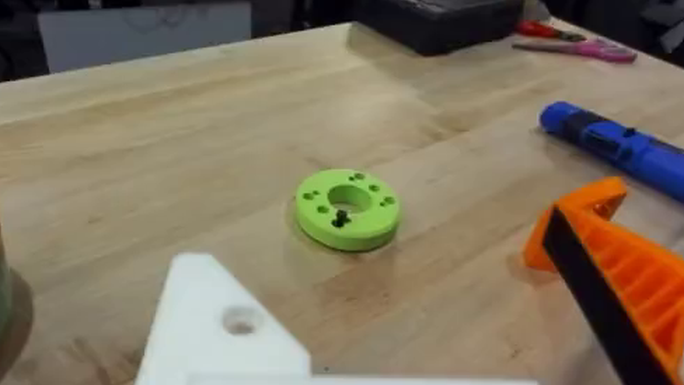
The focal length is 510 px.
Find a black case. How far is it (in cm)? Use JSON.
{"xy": [442, 13], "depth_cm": 70.3}
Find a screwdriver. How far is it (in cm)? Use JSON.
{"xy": [674, 171], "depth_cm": 49.9}
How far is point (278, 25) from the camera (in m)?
2.998
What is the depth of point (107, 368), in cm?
30.4
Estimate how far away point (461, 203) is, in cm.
47.1
